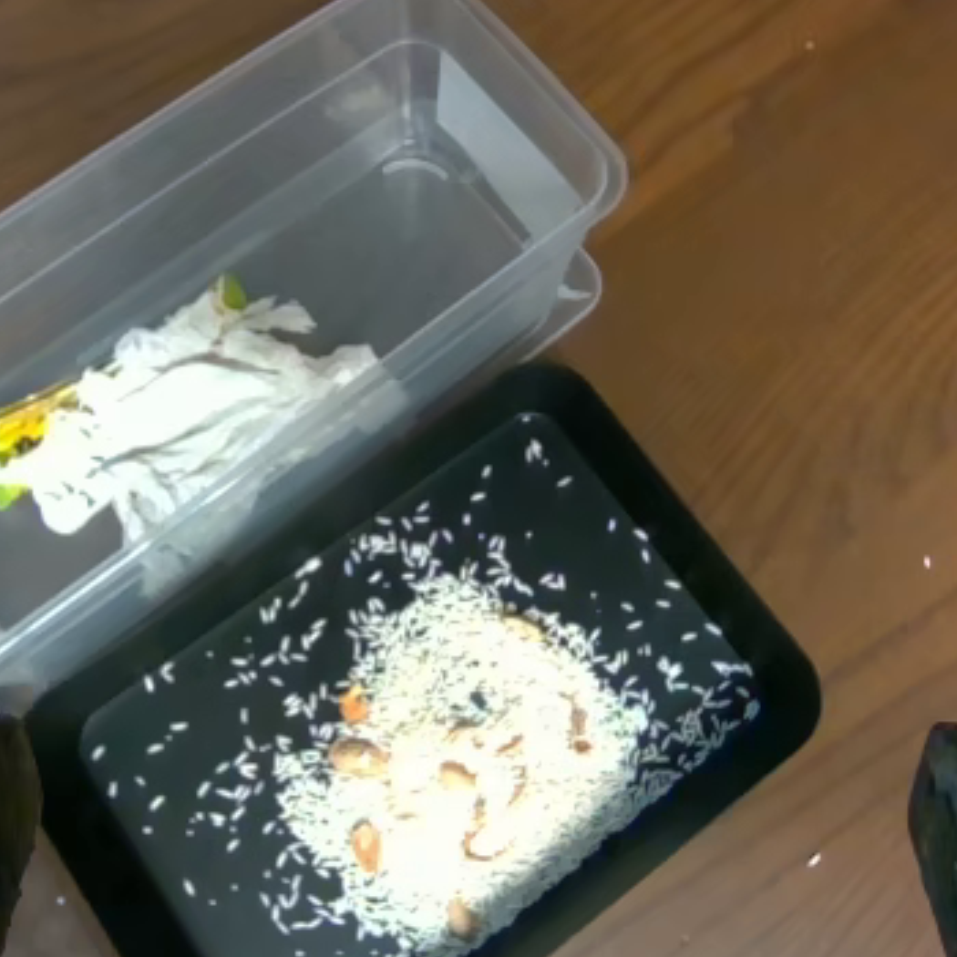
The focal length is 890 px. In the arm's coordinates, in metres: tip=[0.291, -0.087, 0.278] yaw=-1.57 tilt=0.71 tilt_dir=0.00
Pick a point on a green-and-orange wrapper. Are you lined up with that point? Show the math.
Green-and-orange wrapper: at (6, 436)
Where the gripper would land if it went straight down: (465, 750)
Error right in the picture ≈ -0.193 m
Error up in the picture ≈ 0.124 m
Picture right, in the arm's axes = (cos(yaw), sin(yaw)) = (cos(-1.57), sin(-1.57)) = (0.001, -1.000)
Picture up, in the arm's axes = (-sin(yaw), cos(yaw)) = (1.000, 0.001)
Move = error right * picture right + error up * picture up = -0.193 * (0.001, -1.000) + 0.124 * (1.000, 0.001) = (0.124, 0.193) m
Target = tip + move = (0.291, -0.087) + (0.124, 0.193) = (0.415, 0.106) m
Length of the move = sqrt(0.124^2 + 0.193^2) = 0.229 m
Lined up (within 0.02 m)? 0.229 >= 0.02, so no
